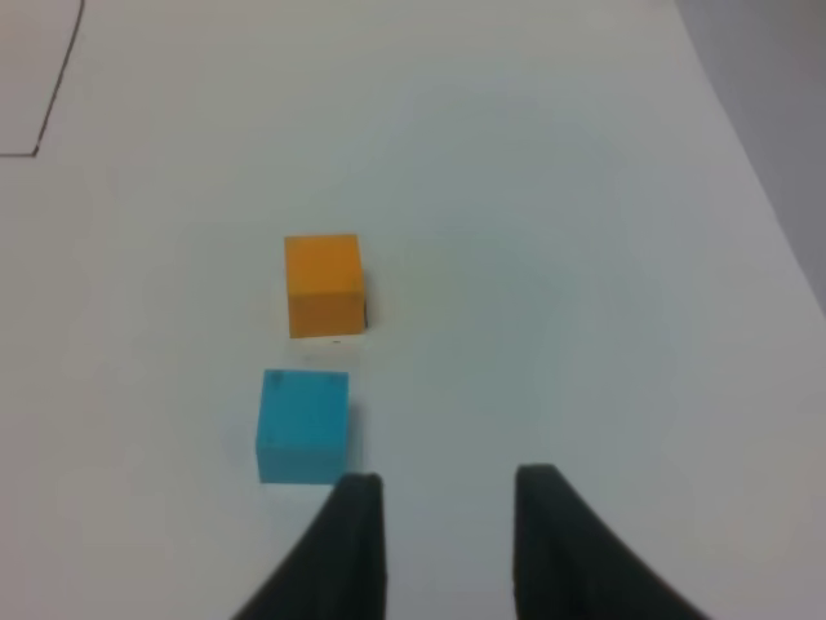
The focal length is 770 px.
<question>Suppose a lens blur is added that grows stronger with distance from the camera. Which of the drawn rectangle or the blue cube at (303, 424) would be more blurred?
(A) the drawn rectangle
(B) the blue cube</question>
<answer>A</answer>
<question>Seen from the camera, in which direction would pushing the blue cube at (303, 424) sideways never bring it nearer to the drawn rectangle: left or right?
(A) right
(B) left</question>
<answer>A</answer>
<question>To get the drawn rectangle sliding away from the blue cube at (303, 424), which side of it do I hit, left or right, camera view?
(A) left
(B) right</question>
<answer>B</answer>
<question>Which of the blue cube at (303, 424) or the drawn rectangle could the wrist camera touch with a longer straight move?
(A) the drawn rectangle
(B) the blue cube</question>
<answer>A</answer>
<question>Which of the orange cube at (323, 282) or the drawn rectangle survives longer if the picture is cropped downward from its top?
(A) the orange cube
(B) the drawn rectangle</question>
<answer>A</answer>
